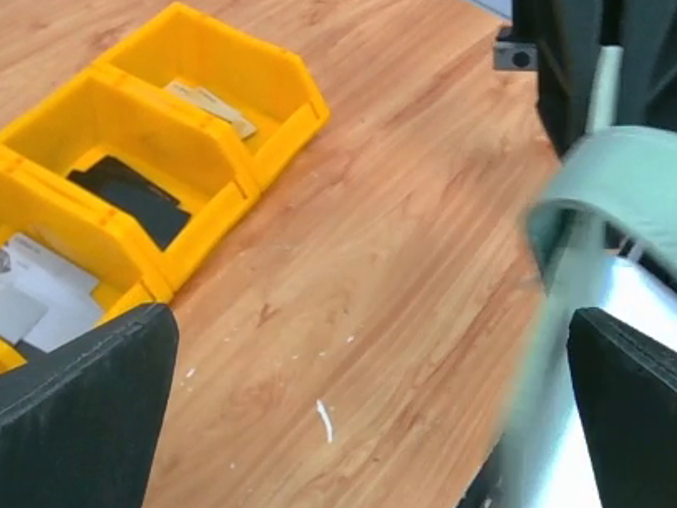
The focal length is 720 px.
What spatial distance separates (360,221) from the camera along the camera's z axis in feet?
2.13

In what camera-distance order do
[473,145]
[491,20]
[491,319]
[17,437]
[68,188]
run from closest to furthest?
[17,437], [68,188], [491,319], [473,145], [491,20]

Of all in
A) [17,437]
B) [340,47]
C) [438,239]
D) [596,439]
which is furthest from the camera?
[340,47]

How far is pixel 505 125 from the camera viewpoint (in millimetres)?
749

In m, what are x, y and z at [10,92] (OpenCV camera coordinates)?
(-0.315, -0.156, 0.693)

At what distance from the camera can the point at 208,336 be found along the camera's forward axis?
56.3 cm

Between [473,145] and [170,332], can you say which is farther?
[473,145]

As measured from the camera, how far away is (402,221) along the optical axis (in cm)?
65.5

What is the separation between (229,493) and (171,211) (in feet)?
0.81

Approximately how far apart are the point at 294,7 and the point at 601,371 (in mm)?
772

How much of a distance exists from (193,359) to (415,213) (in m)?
0.24

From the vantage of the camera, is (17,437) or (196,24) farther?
(196,24)

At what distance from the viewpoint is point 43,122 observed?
0.58 m

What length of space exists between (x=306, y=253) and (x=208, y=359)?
0.418ft

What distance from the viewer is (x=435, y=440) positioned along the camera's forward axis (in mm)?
534

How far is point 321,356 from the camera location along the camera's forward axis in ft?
1.85

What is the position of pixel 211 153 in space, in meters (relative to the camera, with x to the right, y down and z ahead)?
(-0.104, -0.083, 0.594)

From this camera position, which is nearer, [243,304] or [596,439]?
[596,439]

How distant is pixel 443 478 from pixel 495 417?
0.07 meters

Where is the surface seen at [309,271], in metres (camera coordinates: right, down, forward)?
(-0.024, 0.014, 0.610)

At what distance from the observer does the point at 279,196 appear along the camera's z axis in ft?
2.15

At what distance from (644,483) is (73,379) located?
0.09m

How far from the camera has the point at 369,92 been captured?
2.471 ft
